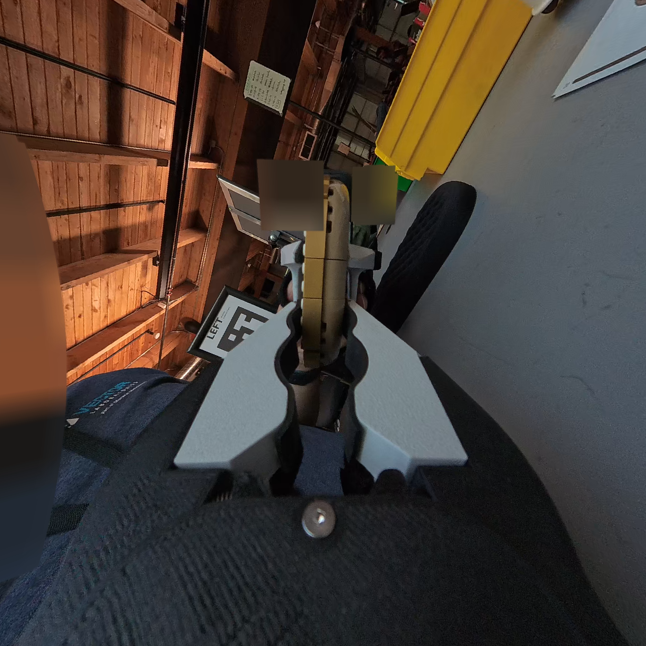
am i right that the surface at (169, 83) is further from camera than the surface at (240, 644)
yes
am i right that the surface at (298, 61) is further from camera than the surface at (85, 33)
yes
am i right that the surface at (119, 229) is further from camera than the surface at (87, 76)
yes
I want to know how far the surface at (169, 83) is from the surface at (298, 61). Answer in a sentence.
The distance is about 1.87 meters.
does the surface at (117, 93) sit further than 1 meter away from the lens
yes
